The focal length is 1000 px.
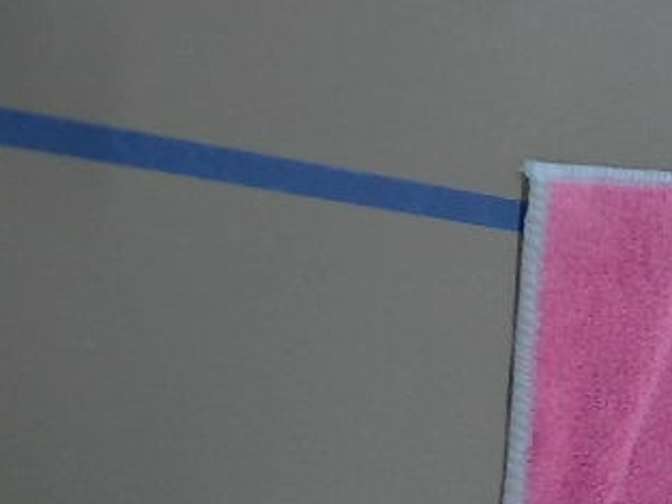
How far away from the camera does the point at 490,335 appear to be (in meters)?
0.31

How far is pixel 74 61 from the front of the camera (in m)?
0.27

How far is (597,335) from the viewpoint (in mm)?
322

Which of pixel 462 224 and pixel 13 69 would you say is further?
pixel 462 224

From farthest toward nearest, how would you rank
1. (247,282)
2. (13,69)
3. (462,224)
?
(462,224)
(247,282)
(13,69)

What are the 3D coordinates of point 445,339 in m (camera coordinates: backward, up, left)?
(-0.308, -0.027, -0.034)

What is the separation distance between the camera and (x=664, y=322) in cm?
33.0

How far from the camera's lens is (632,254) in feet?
1.07

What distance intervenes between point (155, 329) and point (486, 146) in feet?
0.38

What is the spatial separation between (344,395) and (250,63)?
102 mm

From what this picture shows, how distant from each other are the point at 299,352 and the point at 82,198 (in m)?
0.07

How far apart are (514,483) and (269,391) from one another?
0.09 metres

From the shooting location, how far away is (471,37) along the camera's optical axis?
30.9cm

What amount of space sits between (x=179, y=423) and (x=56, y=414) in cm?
3.3

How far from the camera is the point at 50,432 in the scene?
0.27m

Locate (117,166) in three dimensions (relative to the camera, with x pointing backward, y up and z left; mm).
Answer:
(-276, 24, 60)

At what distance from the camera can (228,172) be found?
0.29m

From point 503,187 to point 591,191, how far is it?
3.2cm

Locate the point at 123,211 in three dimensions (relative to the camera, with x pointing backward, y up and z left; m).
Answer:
(-0.277, 0.011, 0.058)

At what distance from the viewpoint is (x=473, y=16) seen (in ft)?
1.01

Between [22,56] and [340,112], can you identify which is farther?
[340,112]

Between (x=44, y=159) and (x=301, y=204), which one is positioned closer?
(x=44, y=159)

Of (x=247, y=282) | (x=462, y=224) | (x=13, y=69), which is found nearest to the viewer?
(x=13, y=69)
